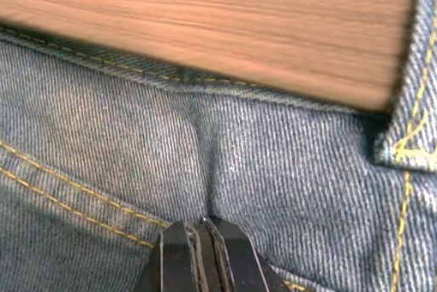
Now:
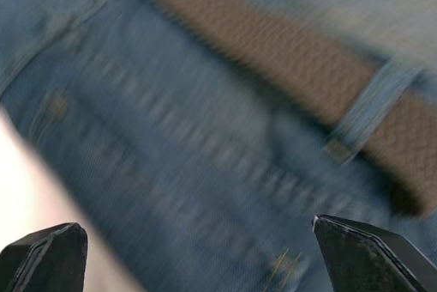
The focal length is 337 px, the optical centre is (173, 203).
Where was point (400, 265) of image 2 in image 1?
on the gripper
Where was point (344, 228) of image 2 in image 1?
on the gripper
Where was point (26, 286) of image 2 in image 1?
on the gripper
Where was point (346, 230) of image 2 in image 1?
on the gripper
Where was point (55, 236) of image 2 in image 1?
on the gripper
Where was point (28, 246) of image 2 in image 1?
on the gripper
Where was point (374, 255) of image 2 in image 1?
on the gripper
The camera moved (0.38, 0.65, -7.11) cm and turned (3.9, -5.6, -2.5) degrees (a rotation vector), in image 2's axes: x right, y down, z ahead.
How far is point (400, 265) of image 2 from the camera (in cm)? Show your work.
In image 1: it moves with the camera, so can't triangulate
Estimated depth ~ 6.5 cm
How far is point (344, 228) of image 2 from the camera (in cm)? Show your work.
In image 1: it moves with the camera, so can't triangulate
Estimated depth ~ 8.5 cm
